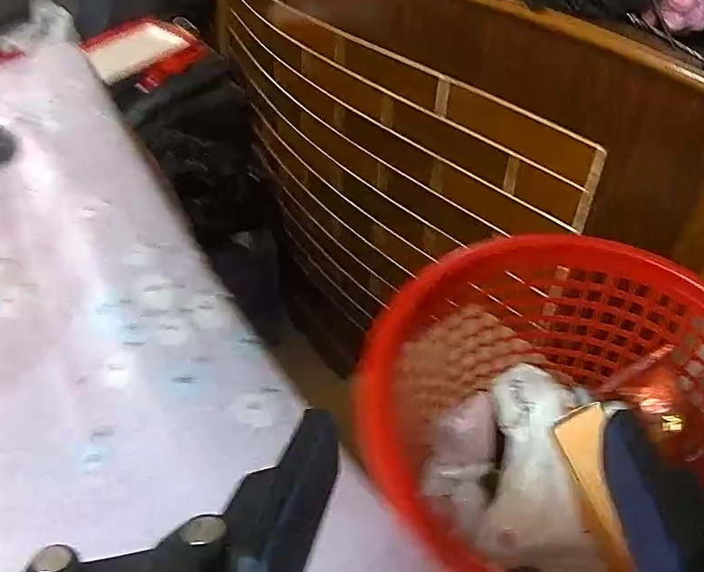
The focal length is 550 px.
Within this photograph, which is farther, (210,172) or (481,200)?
(210,172)

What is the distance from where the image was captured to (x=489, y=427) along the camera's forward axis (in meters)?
0.293

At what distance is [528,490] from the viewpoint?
0.264 meters

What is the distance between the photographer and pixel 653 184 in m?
0.457

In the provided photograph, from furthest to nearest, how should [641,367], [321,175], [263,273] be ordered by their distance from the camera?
[263,273]
[321,175]
[641,367]

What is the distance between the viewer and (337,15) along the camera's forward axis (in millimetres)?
696

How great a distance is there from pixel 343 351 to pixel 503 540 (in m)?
0.873

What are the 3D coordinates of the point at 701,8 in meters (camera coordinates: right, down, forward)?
(0.301, -0.255, 0.374)

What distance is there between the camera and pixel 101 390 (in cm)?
25.1

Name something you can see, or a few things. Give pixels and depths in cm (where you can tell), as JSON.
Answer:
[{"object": "cluttered wooden counter", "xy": [476, 103], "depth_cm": 57.6}, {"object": "lilac flowered cloth", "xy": [29, 399], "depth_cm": 24.6}, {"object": "yellow box", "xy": [579, 453]}, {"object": "basket", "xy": [386, 399], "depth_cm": 20.6}]

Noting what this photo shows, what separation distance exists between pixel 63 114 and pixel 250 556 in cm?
50.2

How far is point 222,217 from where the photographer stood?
1.042 meters

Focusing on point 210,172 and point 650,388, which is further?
point 210,172

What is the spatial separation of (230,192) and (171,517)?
0.882m

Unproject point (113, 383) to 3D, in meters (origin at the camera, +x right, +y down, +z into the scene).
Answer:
(-0.121, 0.047, 0.253)

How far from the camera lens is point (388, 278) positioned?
34.74 inches

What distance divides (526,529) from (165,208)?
298 mm

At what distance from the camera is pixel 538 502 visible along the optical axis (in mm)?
258
